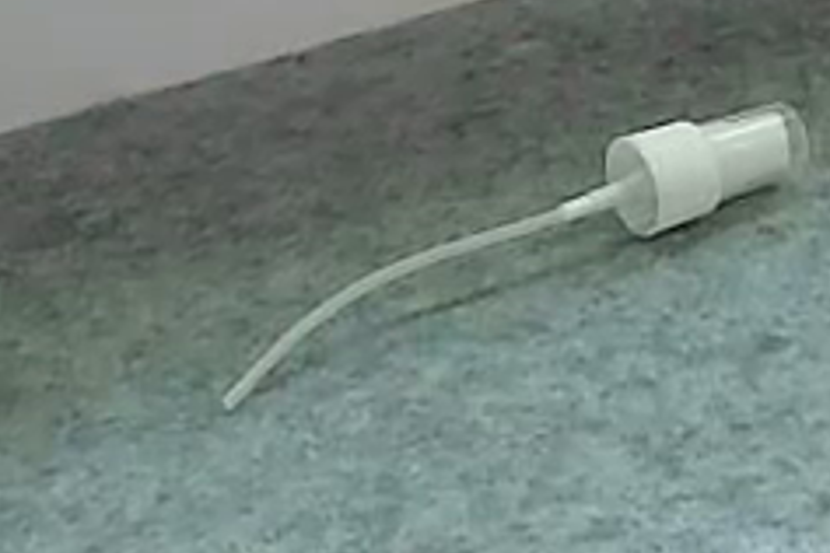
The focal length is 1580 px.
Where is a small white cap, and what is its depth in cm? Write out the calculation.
Location: (677, 169)
Endpoints: (617, 192), (803, 130)
Apparent span = sqrt((803 - 617)^2 + (192 - 130)^2) = 196 px
Actual span: about 4.6 cm
Distance = focal length * actual span / apparent span = 1580 * 4.6 / 196 = 37.1 cm
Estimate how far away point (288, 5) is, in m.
0.463
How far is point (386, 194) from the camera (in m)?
0.397
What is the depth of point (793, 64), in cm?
40.7
